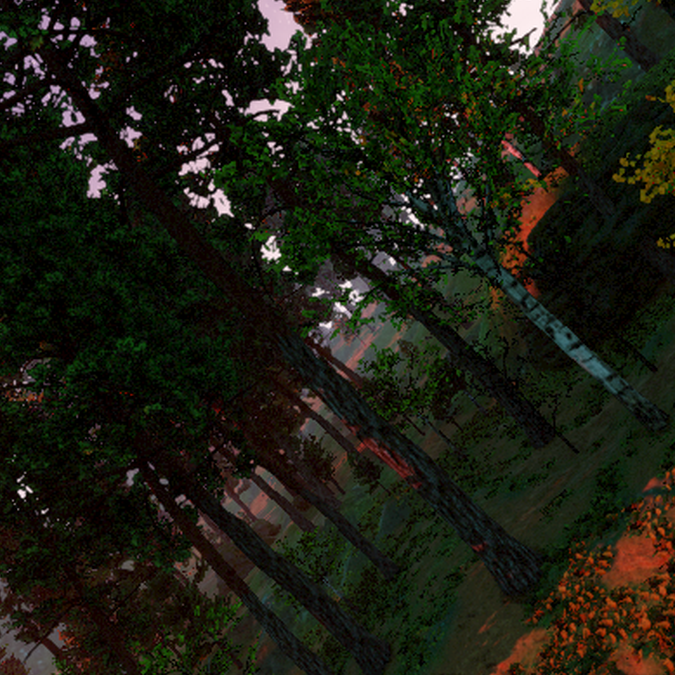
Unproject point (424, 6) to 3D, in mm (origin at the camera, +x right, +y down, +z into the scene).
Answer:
(3615, -13750, 23978)

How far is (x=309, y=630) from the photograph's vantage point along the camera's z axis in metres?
34.7

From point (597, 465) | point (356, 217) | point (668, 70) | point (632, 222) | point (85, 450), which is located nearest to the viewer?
point (85, 450)

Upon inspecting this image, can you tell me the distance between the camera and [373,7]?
89.9 feet

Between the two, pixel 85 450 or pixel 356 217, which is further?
pixel 356 217

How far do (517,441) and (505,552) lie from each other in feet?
37.5

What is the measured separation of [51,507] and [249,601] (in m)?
12.1

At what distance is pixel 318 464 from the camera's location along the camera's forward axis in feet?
156

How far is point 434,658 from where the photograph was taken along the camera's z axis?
17.4 m

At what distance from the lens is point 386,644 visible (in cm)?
2039

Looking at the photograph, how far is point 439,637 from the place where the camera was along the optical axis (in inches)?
706

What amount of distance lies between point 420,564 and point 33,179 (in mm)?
22585

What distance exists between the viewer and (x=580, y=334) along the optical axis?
3004 centimetres

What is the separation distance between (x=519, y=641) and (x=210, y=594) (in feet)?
197

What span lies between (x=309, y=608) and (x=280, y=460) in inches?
1158

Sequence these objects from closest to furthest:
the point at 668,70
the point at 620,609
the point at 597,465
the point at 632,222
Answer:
1. the point at 620,609
2. the point at 597,465
3. the point at 632,222
4. the point at 668,70

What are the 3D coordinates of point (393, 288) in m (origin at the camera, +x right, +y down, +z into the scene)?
(2.51, -2.11, 25.31)

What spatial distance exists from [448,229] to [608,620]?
12.0 metres

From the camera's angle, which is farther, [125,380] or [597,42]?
[597,42]

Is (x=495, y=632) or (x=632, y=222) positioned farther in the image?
(x=632, y=222)

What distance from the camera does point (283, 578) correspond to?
2017 cm

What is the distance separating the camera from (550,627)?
14483 mm

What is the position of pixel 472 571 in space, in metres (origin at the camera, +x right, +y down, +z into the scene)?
(4.86, 8.48, 19.58)
